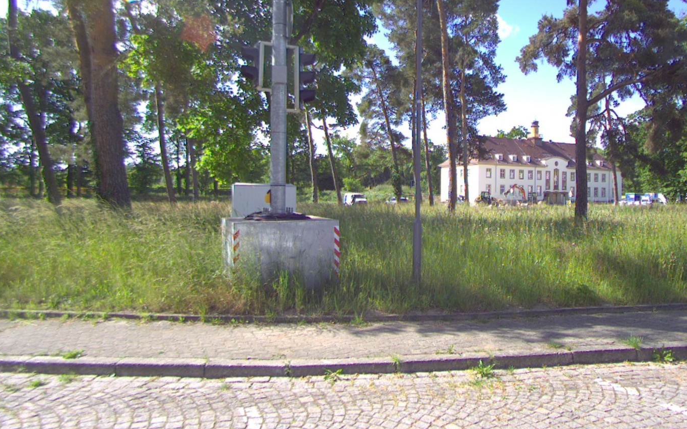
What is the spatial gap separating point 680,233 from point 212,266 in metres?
7.16

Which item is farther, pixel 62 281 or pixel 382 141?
pixel 382 141

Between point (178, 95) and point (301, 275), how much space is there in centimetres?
573

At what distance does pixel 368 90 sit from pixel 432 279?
5514 centimetres

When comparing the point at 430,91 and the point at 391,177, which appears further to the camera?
the point at 391,177

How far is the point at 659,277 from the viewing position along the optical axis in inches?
280

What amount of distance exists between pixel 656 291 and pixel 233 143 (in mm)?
15975

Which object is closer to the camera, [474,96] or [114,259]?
[114,259]

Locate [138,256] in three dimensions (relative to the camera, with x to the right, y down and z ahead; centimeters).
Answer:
(-274, 53, 702)

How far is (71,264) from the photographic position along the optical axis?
7.20 meters

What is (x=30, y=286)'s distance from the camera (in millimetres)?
6910

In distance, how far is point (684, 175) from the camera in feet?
233

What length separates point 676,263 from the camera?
7161mm

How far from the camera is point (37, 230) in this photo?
755 cm

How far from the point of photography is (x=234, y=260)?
6359 millimetres

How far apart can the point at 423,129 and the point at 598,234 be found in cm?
4585

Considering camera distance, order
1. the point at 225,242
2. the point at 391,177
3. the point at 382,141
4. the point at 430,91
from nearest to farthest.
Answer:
1. the point at 225,242
2. the point at 430,91
3. the point at 391,177
4. the point at 382,141

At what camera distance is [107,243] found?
7.66 m

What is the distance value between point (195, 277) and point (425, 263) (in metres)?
2.99

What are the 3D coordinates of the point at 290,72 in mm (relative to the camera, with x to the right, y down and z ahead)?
(-747, -1963, 7153)

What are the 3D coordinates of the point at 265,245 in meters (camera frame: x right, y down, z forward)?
(-0.98, 0.38, 6.49)

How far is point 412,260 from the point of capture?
656 centimetres

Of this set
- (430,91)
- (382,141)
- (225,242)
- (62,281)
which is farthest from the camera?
(382,141)
